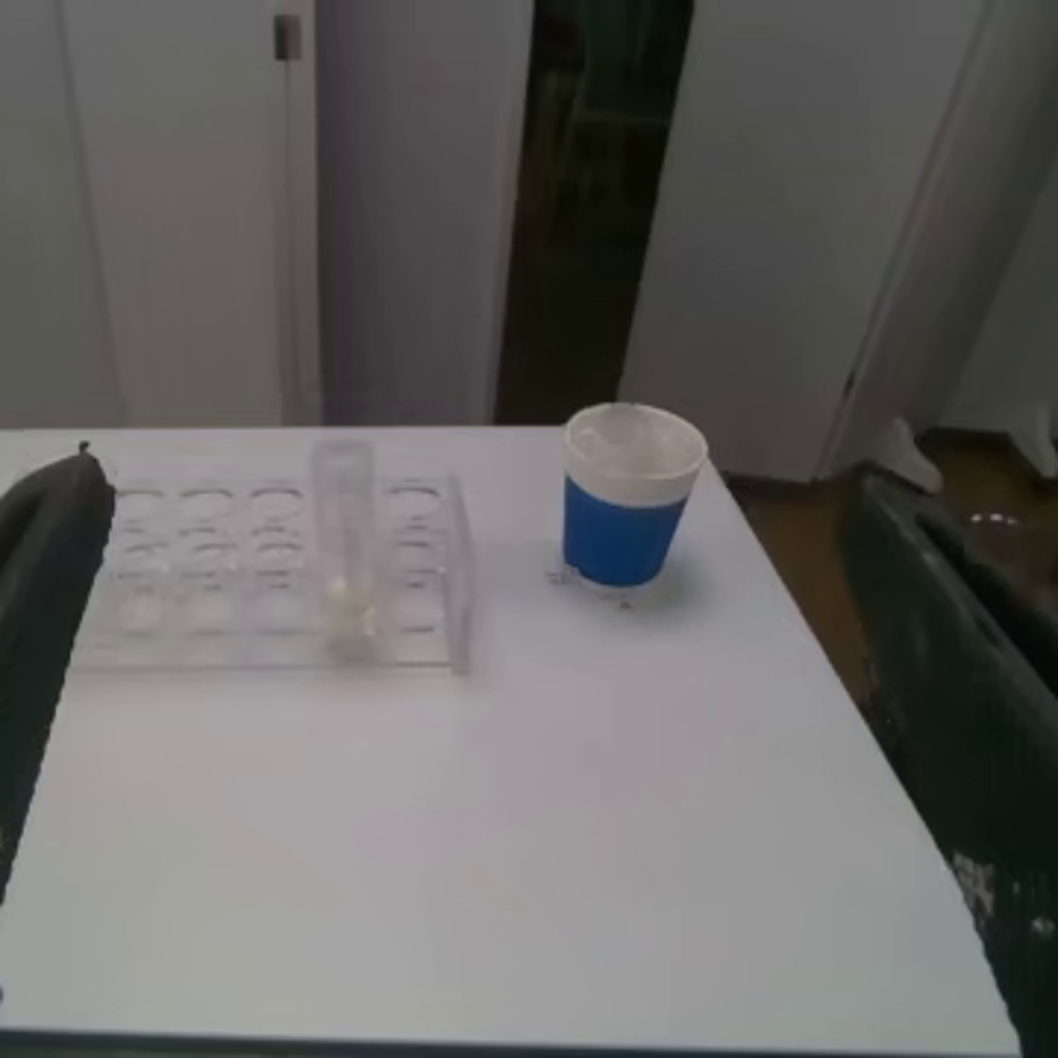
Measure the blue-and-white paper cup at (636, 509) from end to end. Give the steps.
True span ~ 10.2 cm
Endpoints: (636, 404), (636, 583)
Span in pixels = 583 - 404 = 179 px
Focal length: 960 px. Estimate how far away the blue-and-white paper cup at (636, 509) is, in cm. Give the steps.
Depth = focal length * true span / span in pixels = 960 * 10.2 / 179 = 54.7 cm
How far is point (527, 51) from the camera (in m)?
1.126
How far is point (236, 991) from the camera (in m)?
0.371
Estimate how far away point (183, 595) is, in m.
0.468
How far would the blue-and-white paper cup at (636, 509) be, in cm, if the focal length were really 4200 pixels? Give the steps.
Depth = focal length * true span / span in pixels = 4200 * 10.2 / 179 = 239.3 cm
